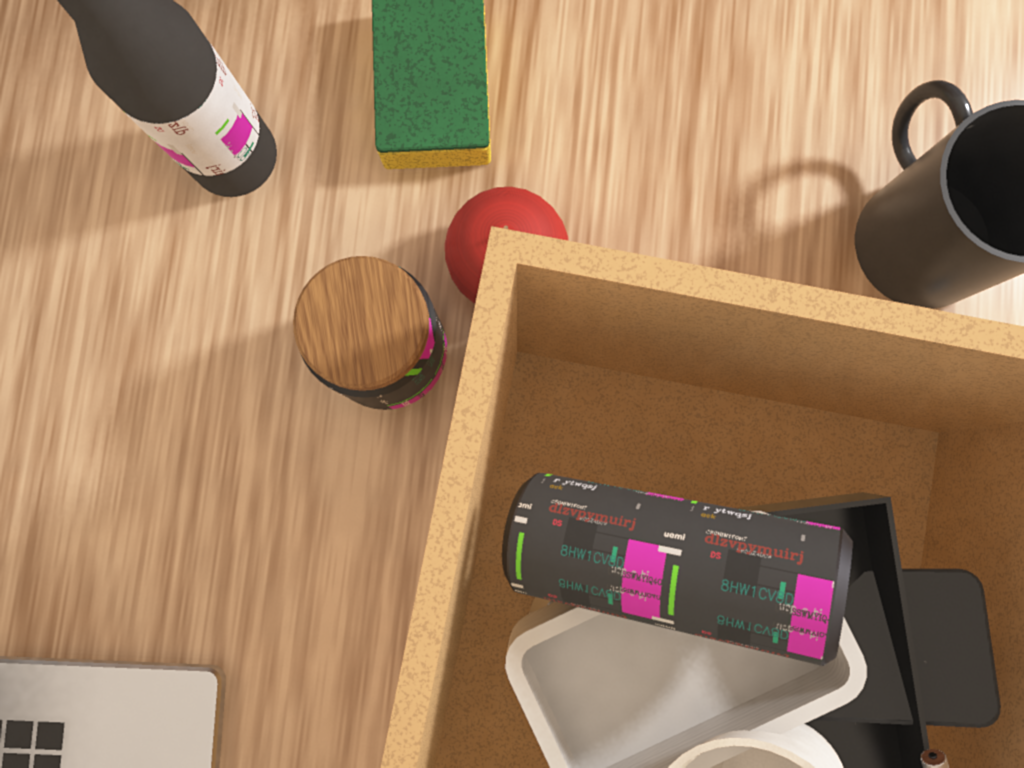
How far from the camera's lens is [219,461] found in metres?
0.55

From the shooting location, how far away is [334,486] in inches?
21.41

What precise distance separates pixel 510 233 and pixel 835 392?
237mm

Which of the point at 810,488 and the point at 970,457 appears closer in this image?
the point at 970,457

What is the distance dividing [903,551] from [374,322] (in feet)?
1.17

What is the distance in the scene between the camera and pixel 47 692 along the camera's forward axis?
1.699ft

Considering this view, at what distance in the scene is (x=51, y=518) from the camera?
1.780 ft

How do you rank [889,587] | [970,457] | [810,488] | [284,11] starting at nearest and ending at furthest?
1. [889,587]
2. [970,457]
3. [810,488]
4. [284,11]

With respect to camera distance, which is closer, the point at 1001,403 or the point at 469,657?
the point at 1001,403

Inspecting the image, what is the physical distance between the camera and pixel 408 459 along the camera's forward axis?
54.6 centimetres

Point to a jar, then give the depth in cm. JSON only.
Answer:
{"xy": [370, 332], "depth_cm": 45.5}

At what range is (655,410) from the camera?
546 millimetres

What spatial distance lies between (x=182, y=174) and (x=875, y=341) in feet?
1.47

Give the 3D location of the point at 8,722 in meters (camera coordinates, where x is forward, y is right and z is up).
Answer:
(0.515, -0.305, -0.205)

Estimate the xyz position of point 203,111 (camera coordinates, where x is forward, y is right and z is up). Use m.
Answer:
(0.460, -0.167, 0.148)

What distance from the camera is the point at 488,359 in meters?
0.33

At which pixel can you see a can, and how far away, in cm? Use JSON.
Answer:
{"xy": [681, 565], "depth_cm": 32.4}

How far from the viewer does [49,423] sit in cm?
55.0

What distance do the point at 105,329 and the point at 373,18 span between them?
0.877 ft
